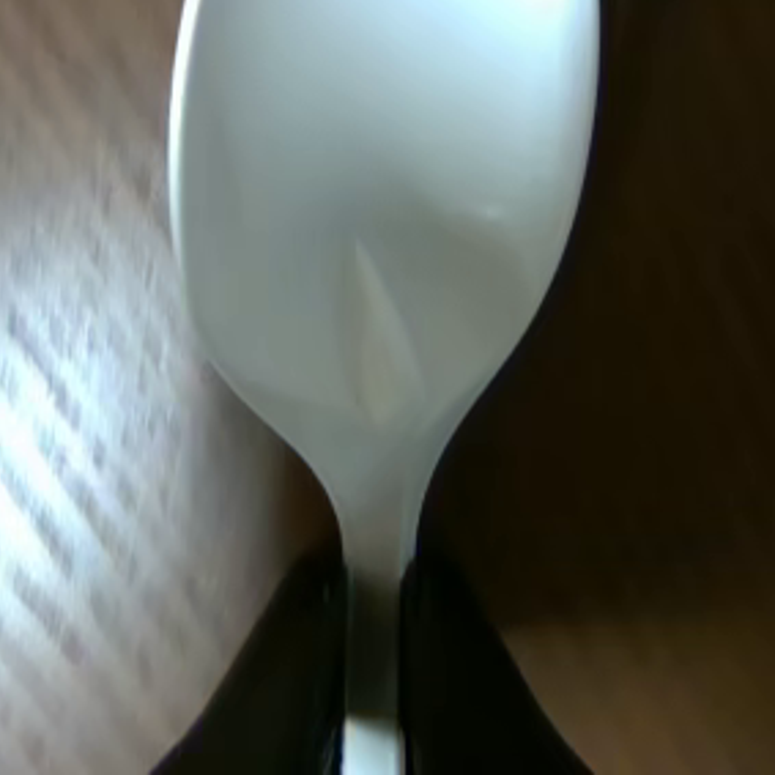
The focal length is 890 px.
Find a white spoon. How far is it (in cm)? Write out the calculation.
Location: (390, 58)
Endpoints: (175, 248), (542, 292)
Size in the image = sqrt((542 - 175)^2 + (292 - 248)^2) = 370 px
Physical size ≈ 3.4 cm
Distance from the camera = focal length * physical size / size in the image = 890 * 3.4 / 370 = 8.2 cm
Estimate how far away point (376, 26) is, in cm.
7.6
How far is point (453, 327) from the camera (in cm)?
8.3
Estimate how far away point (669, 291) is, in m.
0.088
